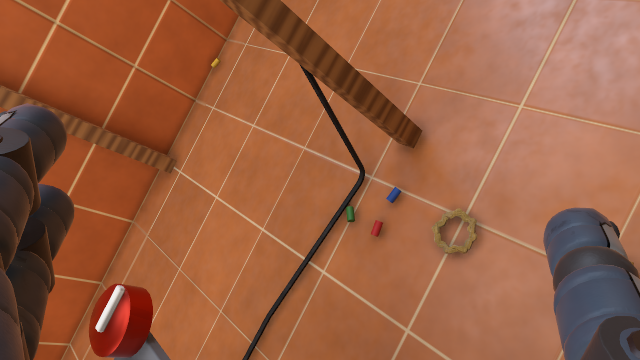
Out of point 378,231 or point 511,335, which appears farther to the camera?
point 378,231

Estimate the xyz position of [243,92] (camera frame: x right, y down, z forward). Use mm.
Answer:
(-303, -347, 1800)

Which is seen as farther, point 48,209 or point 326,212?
point 326,212

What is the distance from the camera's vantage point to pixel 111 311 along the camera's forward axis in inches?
13.77

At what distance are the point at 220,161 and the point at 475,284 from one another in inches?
42.37

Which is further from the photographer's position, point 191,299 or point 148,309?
point 191,299

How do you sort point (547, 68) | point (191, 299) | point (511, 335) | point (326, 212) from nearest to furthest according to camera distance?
point (511, 335), point (547, 68), point (326, 212), point (191, 299)

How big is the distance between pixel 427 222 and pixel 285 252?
0.469m

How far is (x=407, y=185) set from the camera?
1207 millimetres

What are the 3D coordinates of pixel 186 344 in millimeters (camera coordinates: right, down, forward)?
(-450, 554, 1530)

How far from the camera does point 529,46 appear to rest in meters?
1.123

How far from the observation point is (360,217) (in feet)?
4.153

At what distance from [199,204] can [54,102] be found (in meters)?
0.628

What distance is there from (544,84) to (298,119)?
2.534 ft

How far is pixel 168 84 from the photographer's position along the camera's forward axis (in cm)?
189.1

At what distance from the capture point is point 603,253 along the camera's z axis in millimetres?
105

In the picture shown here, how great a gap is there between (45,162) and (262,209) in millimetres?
1422

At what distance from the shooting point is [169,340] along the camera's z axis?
1589 mm

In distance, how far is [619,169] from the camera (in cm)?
91.8

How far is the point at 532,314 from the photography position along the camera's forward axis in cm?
92.9

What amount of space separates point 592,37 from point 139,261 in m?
1.724

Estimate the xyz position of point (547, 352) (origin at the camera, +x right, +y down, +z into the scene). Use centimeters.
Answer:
(44.7, 33.9, 89.2)

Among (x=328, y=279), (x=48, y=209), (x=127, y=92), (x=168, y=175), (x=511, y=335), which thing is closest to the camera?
(x=48, y=209)
